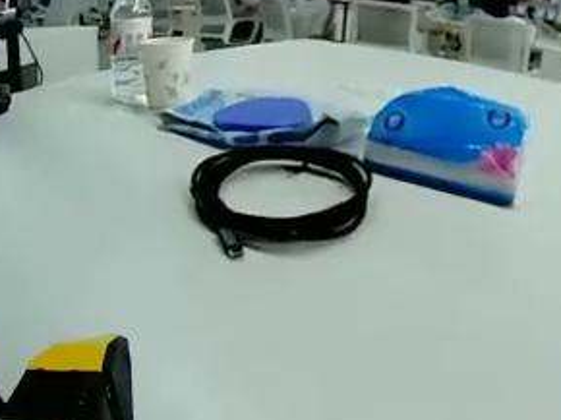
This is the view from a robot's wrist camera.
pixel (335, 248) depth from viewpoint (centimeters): 25
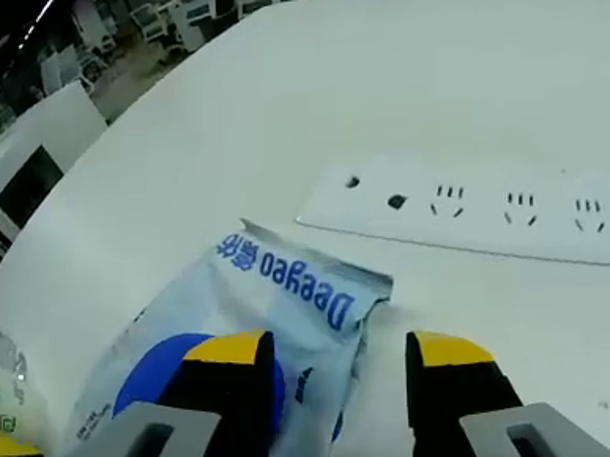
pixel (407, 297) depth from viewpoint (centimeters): 16
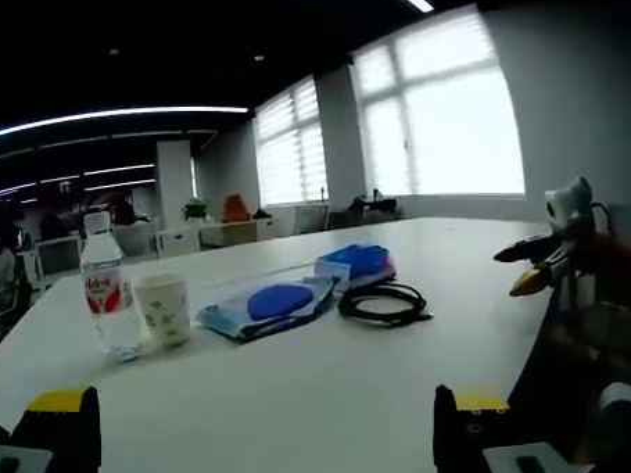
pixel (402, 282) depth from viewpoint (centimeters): 55
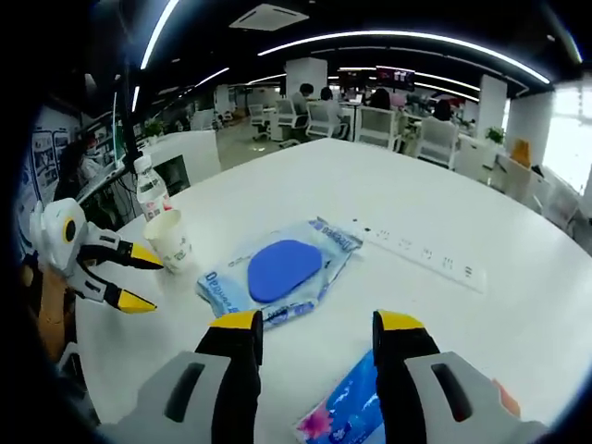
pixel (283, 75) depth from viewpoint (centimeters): 415
